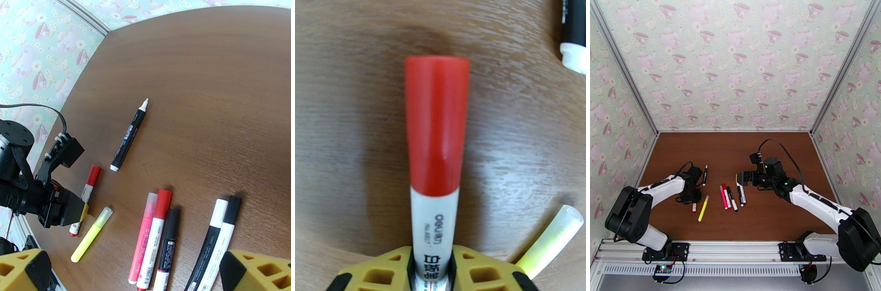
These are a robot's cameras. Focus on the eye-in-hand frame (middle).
> which is nearer, the red cap near x=436, y=129 or point x=475, y=254
Answer in a sentence.
In this photo, of the red cap near x=436, y=129 and point x=475, y=254, the one closer to the camera is the red cap near x=436, y=129.
> From the camera's point of view, which is nearer: point x=494, y=238 or point x=363, y=124? Answer in a sentence.
Between point x=363, y=124 and point x=494, y=238, the nearer to the camera turns out to be point x=363, y=124.
> Tell me how far into the scene the red pen near x=434, y=225 sits, measured from the camera. Answer in a sentence.
Along the camera's viewing axis, the red pen near x=434, y=225 is 2.4 inches out.
> Estimate the distance that separates point x=363, y=124 and the red pen near x=434, y=225. Answer in a sentence.
The vector from point x=363, y=124 to the red pen near x=434, y=225 has a length of 1.6 inches.
